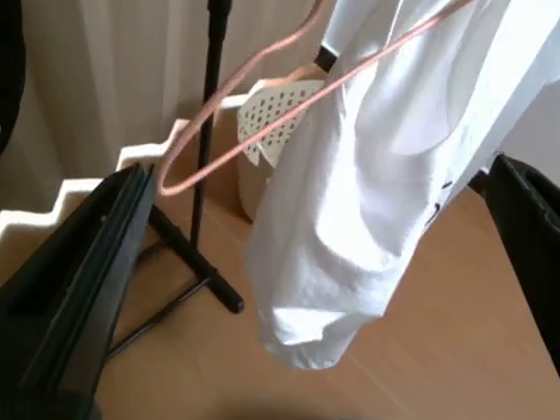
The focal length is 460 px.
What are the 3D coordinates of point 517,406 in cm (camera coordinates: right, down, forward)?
(62.2, 51.5, 119.4)

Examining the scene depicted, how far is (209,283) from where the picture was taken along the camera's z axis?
1215mm

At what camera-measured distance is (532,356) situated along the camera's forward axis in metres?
1.28

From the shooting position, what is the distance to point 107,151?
4.103 ft

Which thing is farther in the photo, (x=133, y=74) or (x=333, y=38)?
(x=333, y=38)

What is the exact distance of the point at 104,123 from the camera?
1.16 metres

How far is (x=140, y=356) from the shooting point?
108.8 centimetres

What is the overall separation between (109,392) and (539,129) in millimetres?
1341

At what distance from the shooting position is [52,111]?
1023 millimetres

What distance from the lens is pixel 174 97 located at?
126.9cm

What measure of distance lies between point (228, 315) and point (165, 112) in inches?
23.29

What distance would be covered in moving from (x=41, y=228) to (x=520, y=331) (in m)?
1.37

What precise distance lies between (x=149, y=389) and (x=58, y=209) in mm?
548

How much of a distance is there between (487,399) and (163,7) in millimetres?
1258

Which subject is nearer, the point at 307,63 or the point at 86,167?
the point at 86,167

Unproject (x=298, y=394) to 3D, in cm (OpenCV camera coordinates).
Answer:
(4.6, 44.3, 111.1)

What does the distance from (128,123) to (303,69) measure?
0.79 metres

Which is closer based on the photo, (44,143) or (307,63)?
(44,143)

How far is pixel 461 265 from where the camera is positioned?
1413 mm

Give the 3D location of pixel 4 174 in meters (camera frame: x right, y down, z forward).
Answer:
(-0.641, -0.084, 1.064)

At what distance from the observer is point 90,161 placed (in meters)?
1.23
